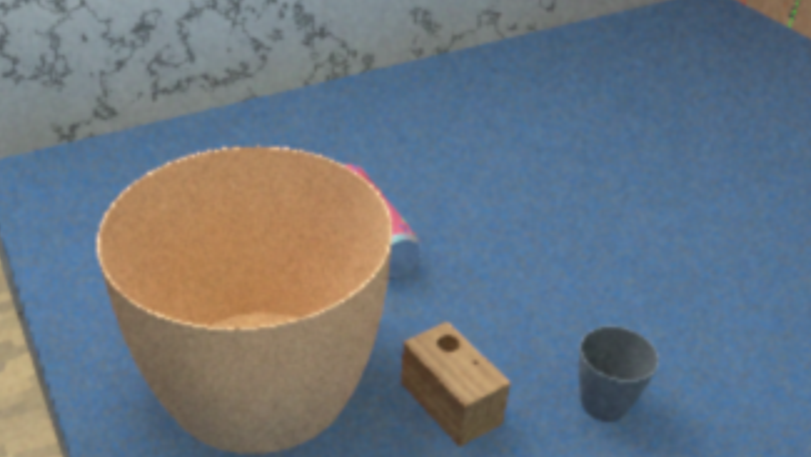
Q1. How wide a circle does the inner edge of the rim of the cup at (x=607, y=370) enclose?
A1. around 2.3 in

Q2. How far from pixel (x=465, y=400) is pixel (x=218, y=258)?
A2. around 10.2 in

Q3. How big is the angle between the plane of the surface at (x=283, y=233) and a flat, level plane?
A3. around 81°

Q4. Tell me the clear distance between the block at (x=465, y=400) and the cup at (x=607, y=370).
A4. around 2.4 in

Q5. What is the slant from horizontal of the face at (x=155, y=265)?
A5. around 81°

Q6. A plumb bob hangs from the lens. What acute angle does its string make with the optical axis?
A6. around 52°

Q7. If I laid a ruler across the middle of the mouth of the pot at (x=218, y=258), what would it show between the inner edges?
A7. around 8.5 in

